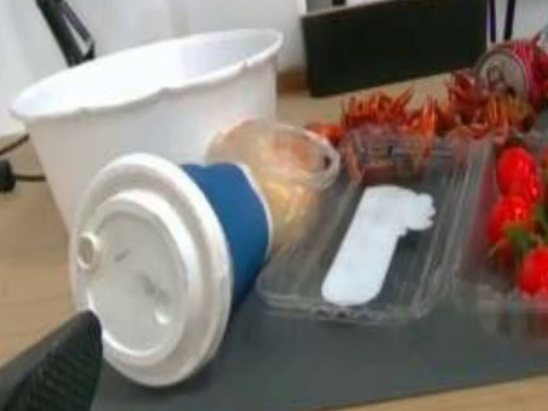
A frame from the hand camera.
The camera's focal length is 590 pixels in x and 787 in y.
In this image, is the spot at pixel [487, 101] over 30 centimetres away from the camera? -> Yes
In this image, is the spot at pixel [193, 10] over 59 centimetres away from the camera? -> Yes
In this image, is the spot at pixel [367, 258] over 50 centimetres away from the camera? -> No
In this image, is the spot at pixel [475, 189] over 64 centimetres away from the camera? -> No
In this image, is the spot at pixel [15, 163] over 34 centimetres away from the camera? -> Yes
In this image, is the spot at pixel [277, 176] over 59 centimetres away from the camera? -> No
